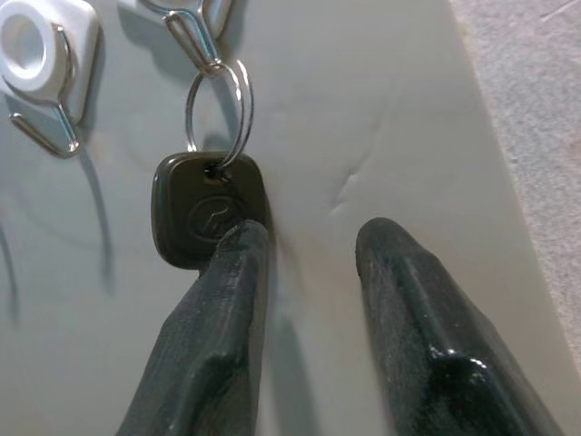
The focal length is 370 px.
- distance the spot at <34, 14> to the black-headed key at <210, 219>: 108mm
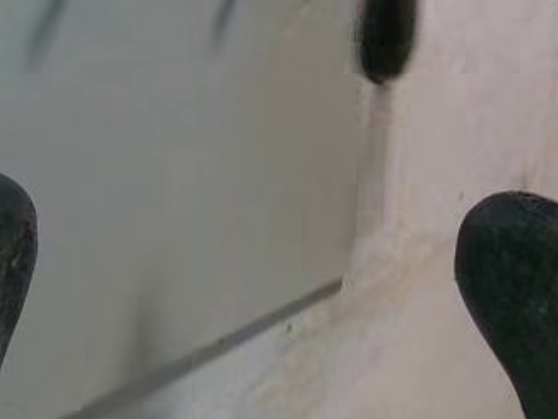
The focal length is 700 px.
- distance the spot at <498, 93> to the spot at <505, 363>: 344mm
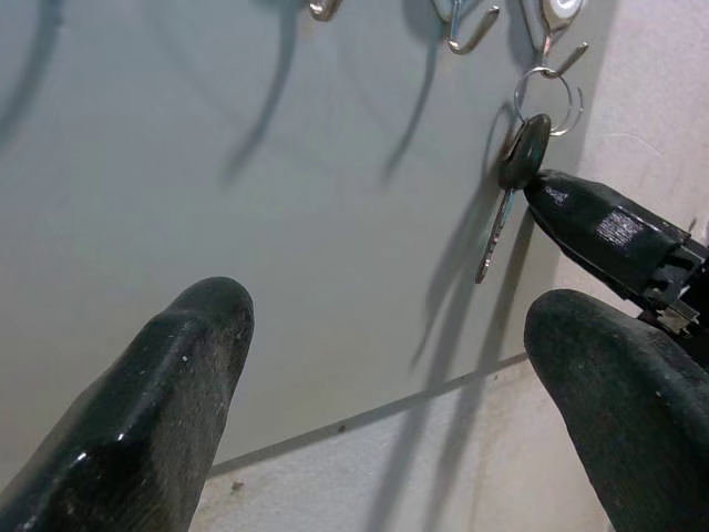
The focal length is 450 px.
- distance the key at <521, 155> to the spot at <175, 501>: 194mm
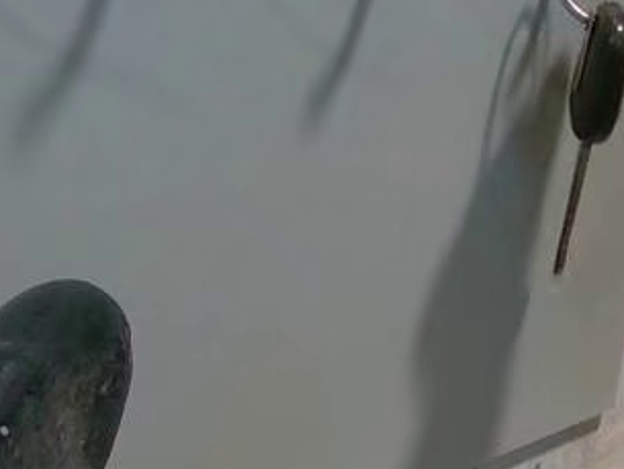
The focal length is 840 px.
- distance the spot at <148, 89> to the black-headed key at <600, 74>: 127mm
